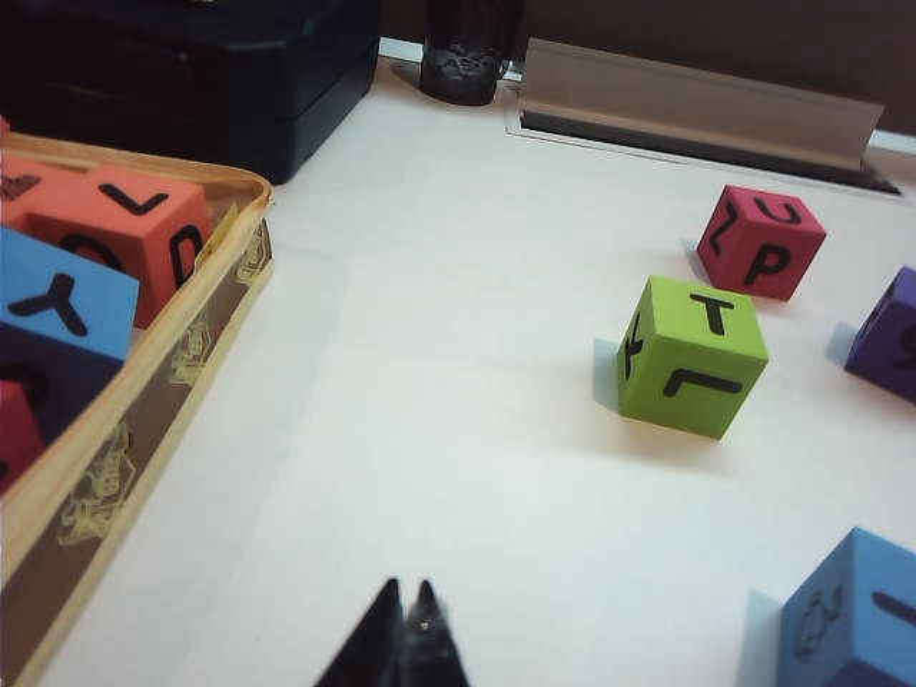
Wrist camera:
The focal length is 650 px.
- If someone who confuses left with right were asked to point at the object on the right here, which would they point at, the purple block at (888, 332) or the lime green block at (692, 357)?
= the lime green block
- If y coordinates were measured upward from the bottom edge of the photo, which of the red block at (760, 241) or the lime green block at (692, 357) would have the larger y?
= the red block
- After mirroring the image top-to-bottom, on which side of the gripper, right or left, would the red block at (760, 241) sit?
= right
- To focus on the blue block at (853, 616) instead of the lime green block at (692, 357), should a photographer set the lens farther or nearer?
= nearer
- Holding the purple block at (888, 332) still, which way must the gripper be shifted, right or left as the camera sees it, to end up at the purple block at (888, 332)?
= right
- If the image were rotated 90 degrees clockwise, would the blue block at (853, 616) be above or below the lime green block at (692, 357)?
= below
